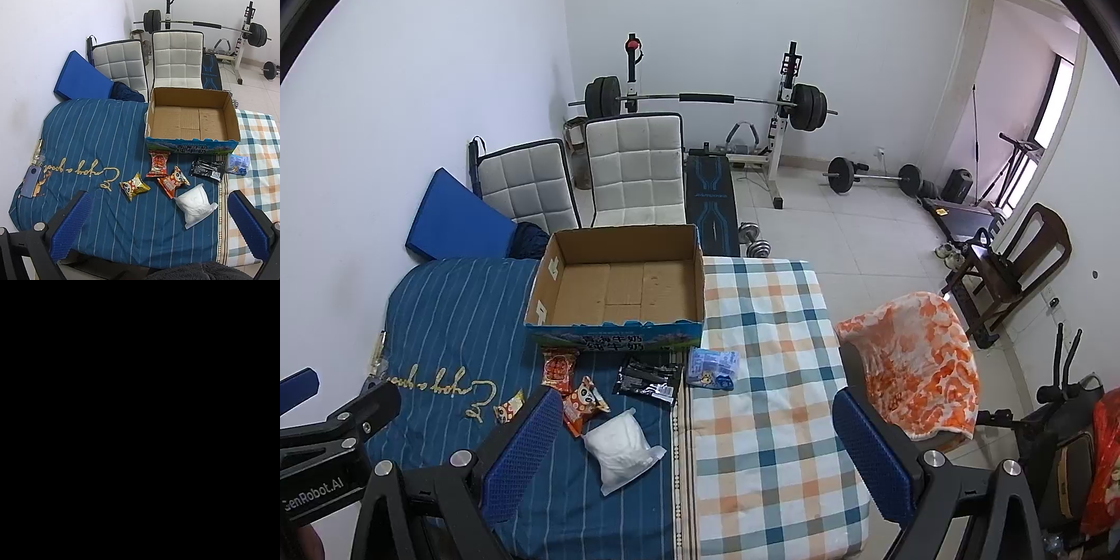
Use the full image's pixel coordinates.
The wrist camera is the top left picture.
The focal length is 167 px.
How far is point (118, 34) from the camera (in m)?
1.283
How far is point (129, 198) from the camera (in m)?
0.483
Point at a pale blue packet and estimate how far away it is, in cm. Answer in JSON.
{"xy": [238, 164], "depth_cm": 51.1}
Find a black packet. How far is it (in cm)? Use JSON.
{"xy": [207, 169], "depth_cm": 52.3}
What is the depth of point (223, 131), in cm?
60.5
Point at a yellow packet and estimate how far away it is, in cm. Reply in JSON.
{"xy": [134, 187], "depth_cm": 48.1}
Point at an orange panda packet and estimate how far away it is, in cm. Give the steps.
Position in the image: (174, 180)
Opposite edges: (163, 189), (184, 175)
Apparent size = √((184 − 163)² + (189 − 175)²) = 25 px
True size ≈ 7.5 cm
Distance = focal length × true size / apparent size = 167 × 7.5 / 25 = 50.1 cm
